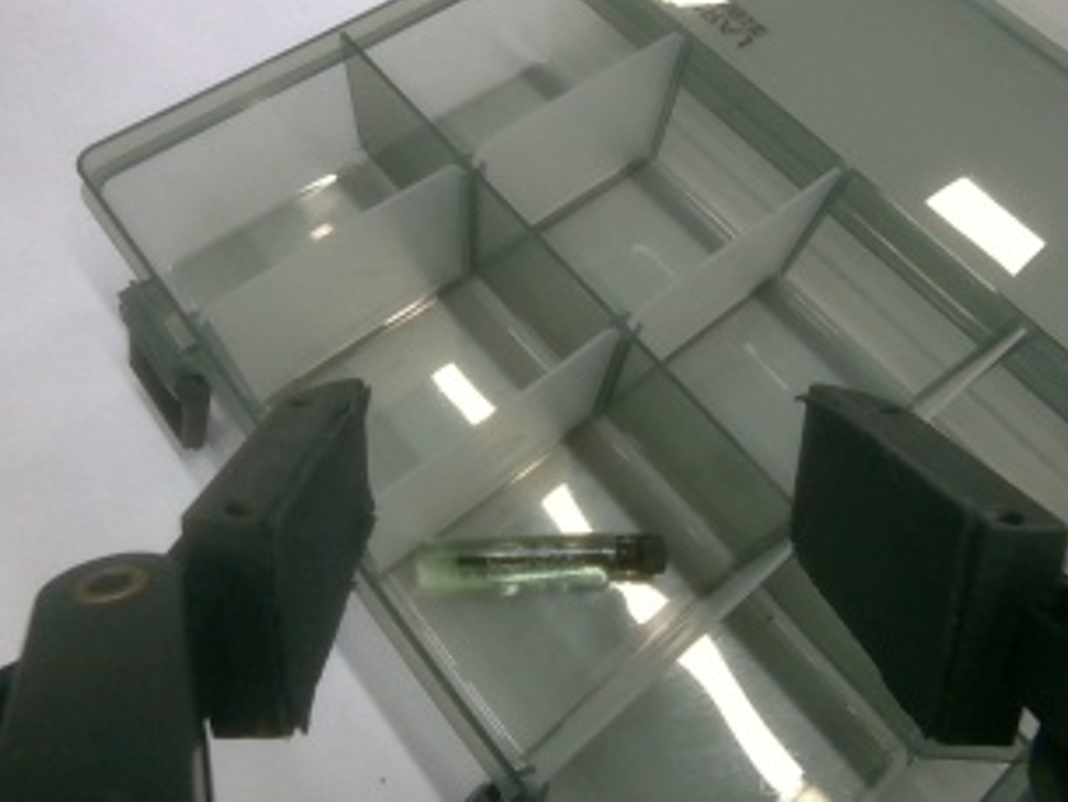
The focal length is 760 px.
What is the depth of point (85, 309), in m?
0.184
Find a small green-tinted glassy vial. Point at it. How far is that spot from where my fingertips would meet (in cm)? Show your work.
Where the fingertips would meet: at (573, 426), depth ~ 11.2 cm
Small green-tinted glassy vial: at (544, 558), depth ~ 16.0 cm
Forward = object depth - fingertip depth = 16.0 - 11.2 = 4.8 cm
Right of the fingertips ~ -0.2 cm
Down from the fingertips ~ 3.1 cm
Straight-line distance = sqrt(forward**2 + right**2 + down**2) = sqrt(4.8**2 + (-0.2)**2 + 3.1**2) = 5.7 cm
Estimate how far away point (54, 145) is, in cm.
20.4
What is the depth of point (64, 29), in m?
0.222
